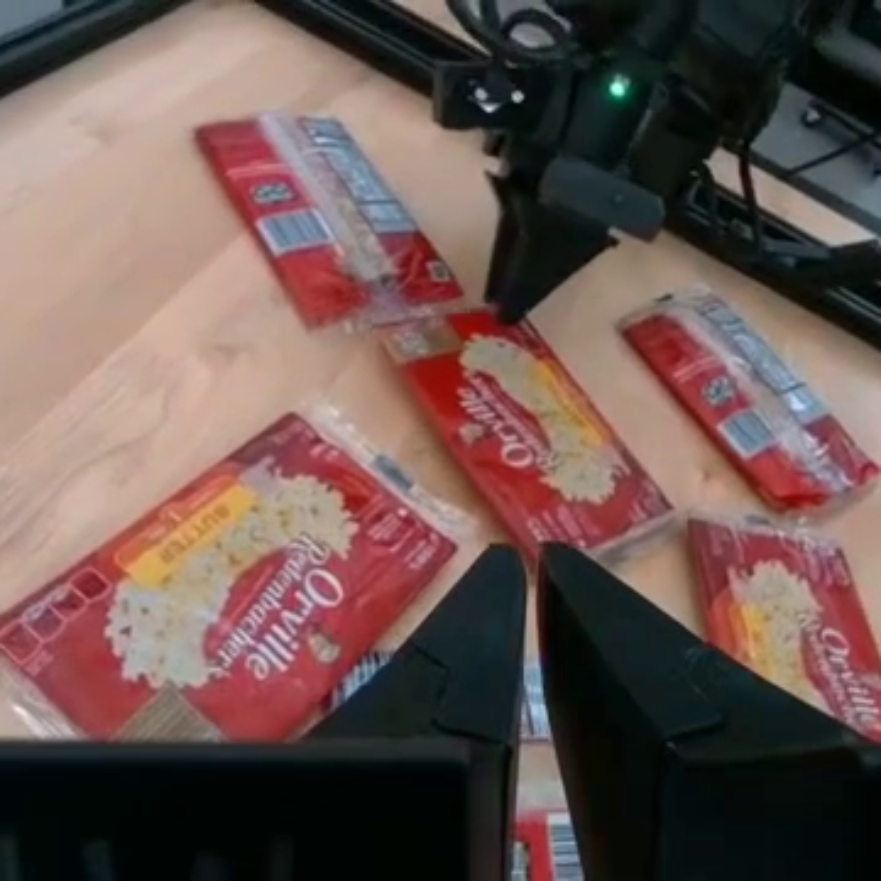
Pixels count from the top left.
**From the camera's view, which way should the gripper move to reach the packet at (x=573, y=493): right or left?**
right

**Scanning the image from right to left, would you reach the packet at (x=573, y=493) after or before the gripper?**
before

